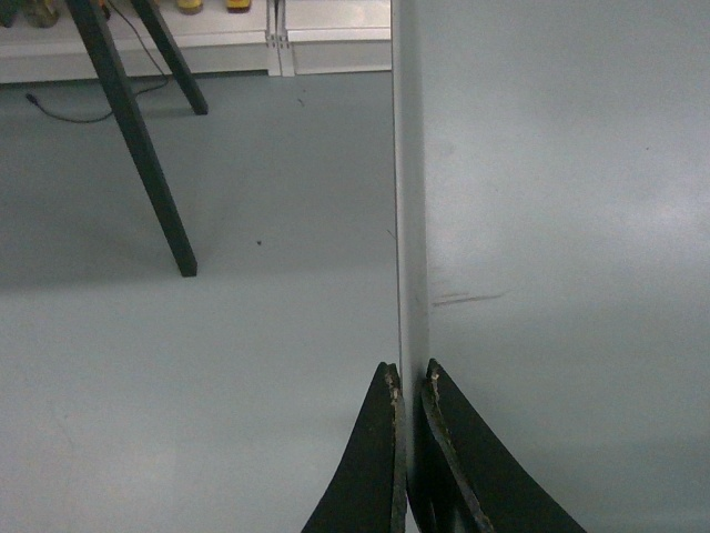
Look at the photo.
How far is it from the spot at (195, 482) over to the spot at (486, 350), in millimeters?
I get 926 mm.

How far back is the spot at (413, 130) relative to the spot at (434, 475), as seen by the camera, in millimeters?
About 30 mm.

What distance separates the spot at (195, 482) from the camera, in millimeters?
It's 874 mm away.

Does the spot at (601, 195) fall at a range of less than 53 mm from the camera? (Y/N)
N

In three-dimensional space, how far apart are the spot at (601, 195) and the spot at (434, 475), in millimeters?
Roughly 79 mm.

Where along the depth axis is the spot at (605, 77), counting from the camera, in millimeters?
Depth: 124 mm.

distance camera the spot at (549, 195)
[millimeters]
115 mm from the camera.

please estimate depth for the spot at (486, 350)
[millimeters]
Roughly 107 mm.

